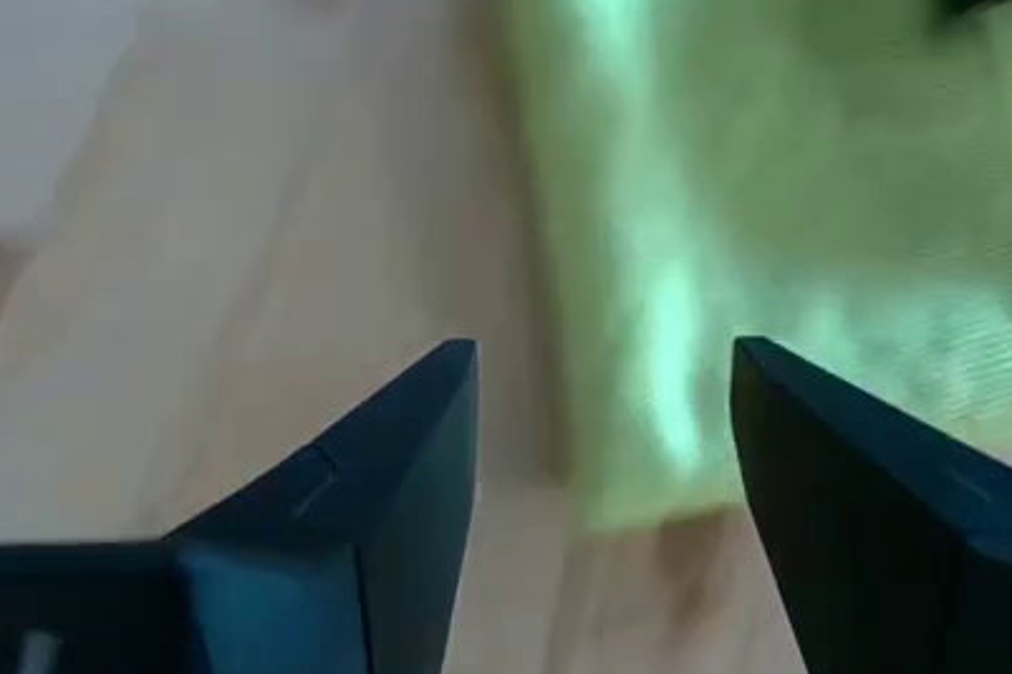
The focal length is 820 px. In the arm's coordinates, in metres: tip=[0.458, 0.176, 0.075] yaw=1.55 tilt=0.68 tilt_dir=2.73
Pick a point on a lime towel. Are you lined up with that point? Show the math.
Lime towel: at (801, 142)
Where the gripper would land, going straight down: (474, 404)
Gap right in the image: about 0.077 m
Gap up in the image: about 0.065 m
Image right, in the arm's axes = (cos(yaw), sin(yaw)) = (cos(1.55), sin(1.55)) = (0.021, 1.000)
Image up, in the arm's axes = (-sin(yaw), cos(yaw)) = (-1.000, 0.021)
Move = gap right * image right + gap up * image up = 0.077 * (0.021, 1.000) + 0.065 * (-1.000, 0.021) = (-0.063, 0.078) m
Goal = tip + move = (0.458, 0.176) + (-0.063, 0.078) = (0.395, 0.254) m
Distance to move = sqrt((-0.063)^2 + 0.078^2) = 0.100 m
Lined up (within 0.02 m)? 0.100 >= 0.02, so no
